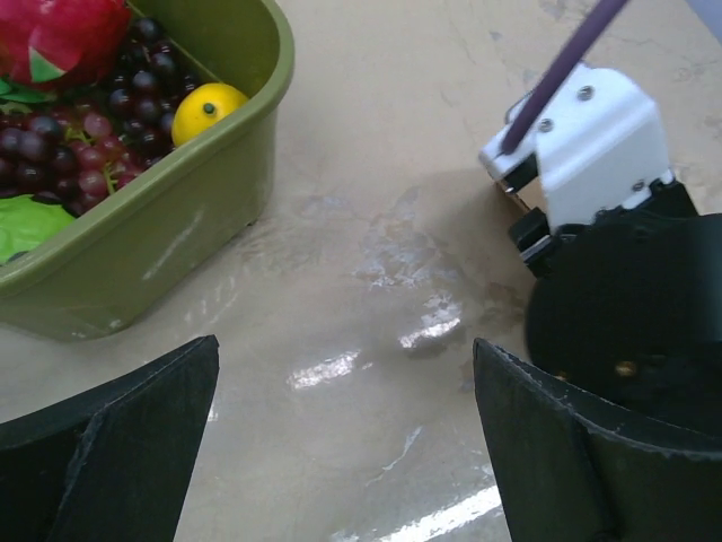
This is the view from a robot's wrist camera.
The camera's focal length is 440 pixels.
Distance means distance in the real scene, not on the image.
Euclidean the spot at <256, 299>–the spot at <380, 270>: 114 mm
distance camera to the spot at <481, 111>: 499 mm
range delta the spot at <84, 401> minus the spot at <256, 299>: -291 mm
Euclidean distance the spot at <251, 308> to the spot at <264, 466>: 126 mm
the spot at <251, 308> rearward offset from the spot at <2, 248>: 136 mm
